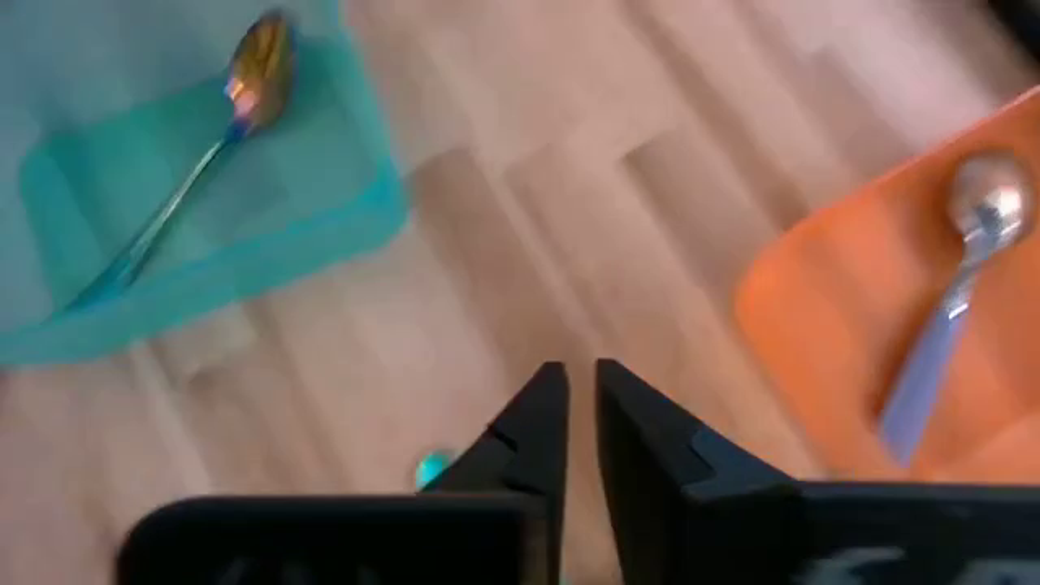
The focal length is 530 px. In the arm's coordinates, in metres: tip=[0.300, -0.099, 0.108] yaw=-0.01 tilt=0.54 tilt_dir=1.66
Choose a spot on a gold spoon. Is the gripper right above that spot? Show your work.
Gold spoon: pixel (257, 88)
Where the gripper would land: (570, 384)
Error right in the picture ≈ -0.135 m
Error up in the picture ≈ 0.128 m
Picture right, in the arm's axes = (cos(yaw), sin(yaw)) = (cos(-0.01), sin(-0.01)) = (1.000, -0.010)
Picture up, in the arm's axes = (-sin(yaw), cos(yaw)) = (0.010, 1.000)
Move = error right · picture right + error up · picture up = -0.135 · (1.000, -0.010) + 0.128 · (0.010, 1.000) = (-0.134, 0.129) m
Target = tip + move = (0.300, -0.099) + (-0.134, 0.129) = (0.166, 0.030) m
Distance to move = √((-0.134)² + 0.129²) = 0.186 m
Lined up (within 0.02 m)? 0.186 ≥ 0.02, so no
